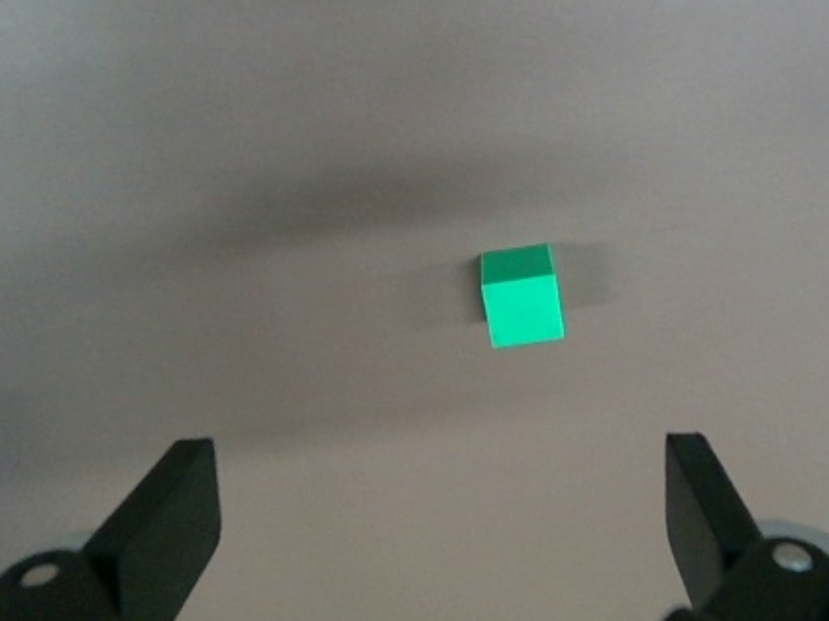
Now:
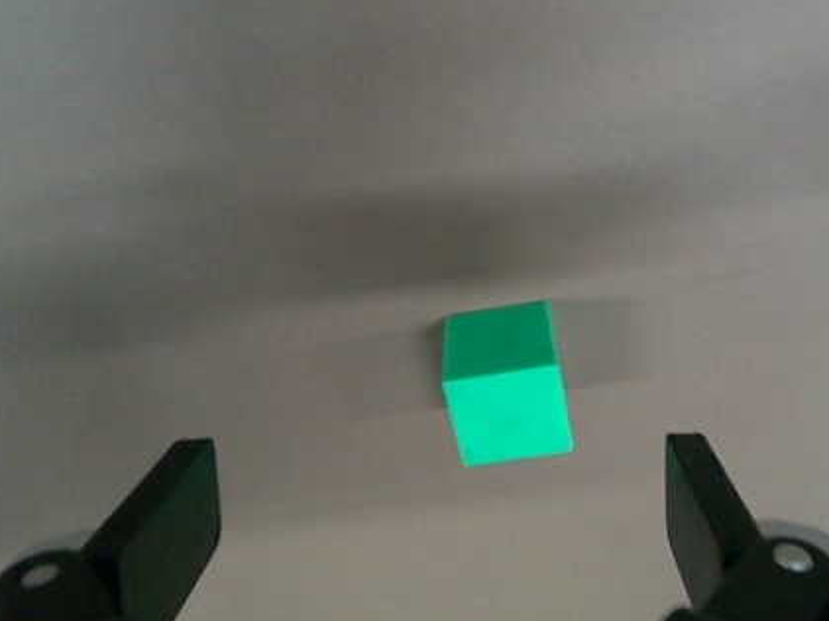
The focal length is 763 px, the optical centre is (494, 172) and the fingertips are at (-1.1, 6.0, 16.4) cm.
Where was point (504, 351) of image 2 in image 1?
[519, 269]
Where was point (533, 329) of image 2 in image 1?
[538, 257]
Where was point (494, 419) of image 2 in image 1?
[513, 313]
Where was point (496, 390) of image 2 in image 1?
[513, 292]
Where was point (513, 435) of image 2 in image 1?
[525, 324]
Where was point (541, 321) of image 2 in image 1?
[544, 254]
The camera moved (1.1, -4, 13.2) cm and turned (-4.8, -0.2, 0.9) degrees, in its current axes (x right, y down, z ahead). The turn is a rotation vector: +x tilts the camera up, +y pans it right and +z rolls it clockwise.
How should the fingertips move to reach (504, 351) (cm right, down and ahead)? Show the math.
In image 1: (519, 269)
Lens distortion: small
Corrected for the turn = (519, 269) rotated by (4.8, 0.2, -0.9) degrees = (522, 204)
Disparity in y = 204 - 351 = -147 px
Pixels from centre = 204 - 172 = 32 px
Depth = (focal length · move down - pixels from centre · move ahead) / disparity = (763 · (-4) - 32 · 13.2) / (-147) = (-3052 - 422.4) / (-147) = -3474.4 / (-147) = 23.6 cm
Right of the camera = (x - centre x) · depth / focal length = (504 - 494) · 23.6 / 763 = 0.3 cm
Down from the camera = (y - centre y) · depth / focal length = (351 - 172) · 23.6 / 763 = 5.5 cm
Offset = (right, down, depth) - fingertips = (0.3, 5.5, 23.6) - (-1.1, 6.0, 16.4) = (1.4, -0.5, 7.2) cm
Between the fingers? no
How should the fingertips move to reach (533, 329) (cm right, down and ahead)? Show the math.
In image 1: (538, 257)
Lens distortion: small
Corrected for the turn = (538, 257) rotated by (4.8, 0.2, -0.9) degrees = (541, 192)
Disparity in y = 192 - 329 = -137 px
Pixels from centre = 192 - 172 = 20 px
Depth = (focal length · move down - pixels from centre · move ahead) / disparity = (763 · (-4) - 20 · 13.2) / (-137) = (-3052 - 264) / (-137) = -3316 / (-137) = 24.2 cm
Right of the camera = (x - centre x) · depth / focal length = (533 - 494) · 24.2 / 763 = 1.2 cm
Down from the camera = (y - centre y) · depth / focal length = (329 - 172) · 24.2 / 763 = 5.0 cm
Offset = (right, down, depth) - fingertips = (1.2, 5.0, 24.2) - (-1.1, 6.0, 16.4) = (2.3, -1.0, 7.8) cm
Between the fingers? no
